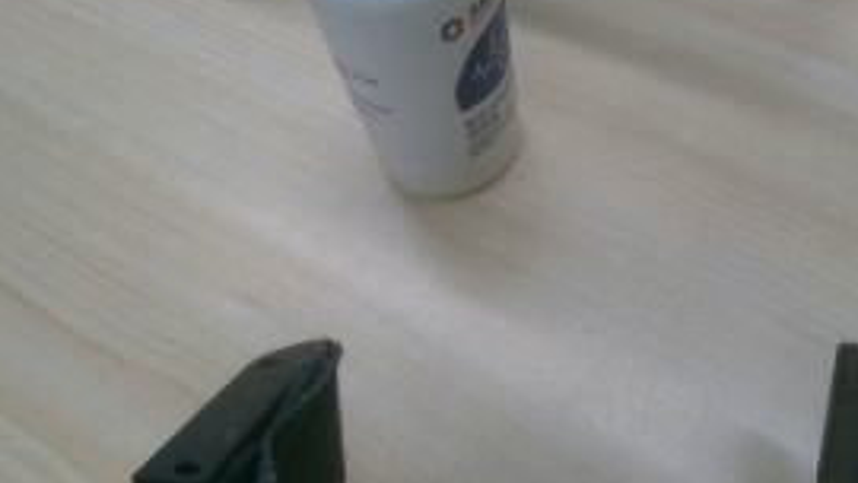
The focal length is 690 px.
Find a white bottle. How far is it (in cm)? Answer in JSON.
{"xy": [408, 7], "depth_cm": 9.7}
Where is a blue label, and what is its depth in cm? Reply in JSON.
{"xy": [487, 61], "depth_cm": 11.3}
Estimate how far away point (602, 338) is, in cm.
12.8
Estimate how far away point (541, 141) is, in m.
0.145
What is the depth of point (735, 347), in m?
0.125
